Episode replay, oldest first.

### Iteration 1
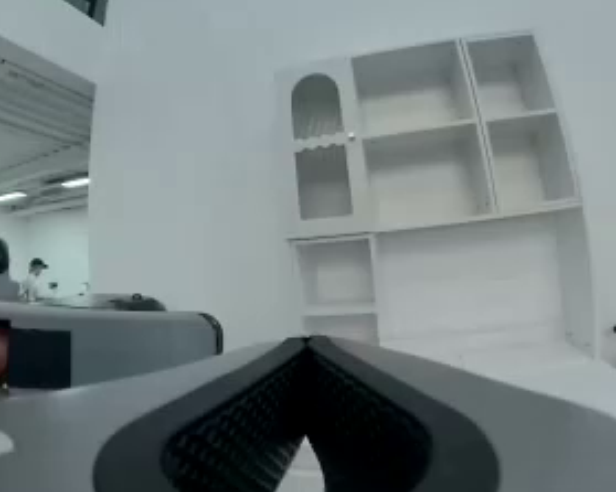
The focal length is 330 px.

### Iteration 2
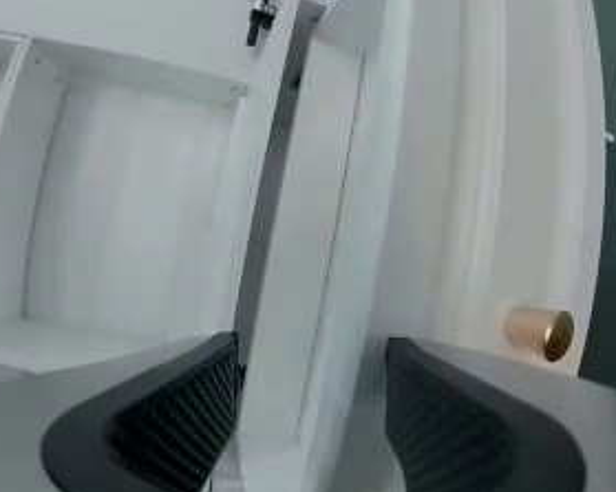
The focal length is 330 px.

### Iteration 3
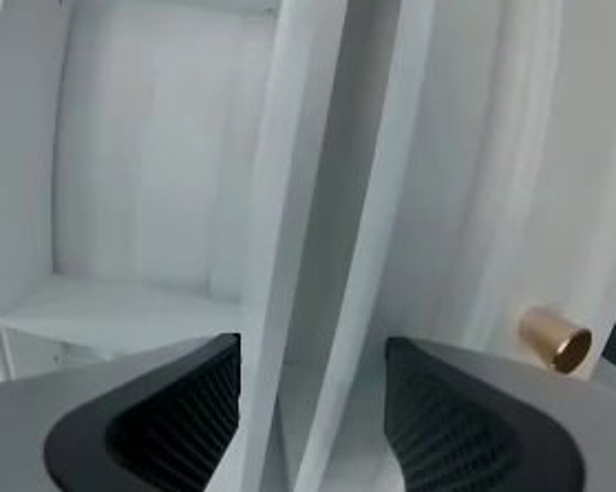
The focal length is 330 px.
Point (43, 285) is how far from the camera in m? 0.69
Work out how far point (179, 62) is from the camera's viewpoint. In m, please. 0.63
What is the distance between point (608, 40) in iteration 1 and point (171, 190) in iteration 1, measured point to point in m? 2.12
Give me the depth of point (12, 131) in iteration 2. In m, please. 0.56
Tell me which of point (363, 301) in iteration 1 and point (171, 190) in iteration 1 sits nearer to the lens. point (363, 301) in iteration 1
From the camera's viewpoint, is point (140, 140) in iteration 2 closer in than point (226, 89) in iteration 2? No.
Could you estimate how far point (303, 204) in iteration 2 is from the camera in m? 0.37
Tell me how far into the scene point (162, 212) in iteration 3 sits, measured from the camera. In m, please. 0.75
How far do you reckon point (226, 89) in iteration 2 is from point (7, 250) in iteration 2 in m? 0.66
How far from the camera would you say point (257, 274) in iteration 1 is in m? 1.38
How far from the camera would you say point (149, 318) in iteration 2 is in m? 0.88
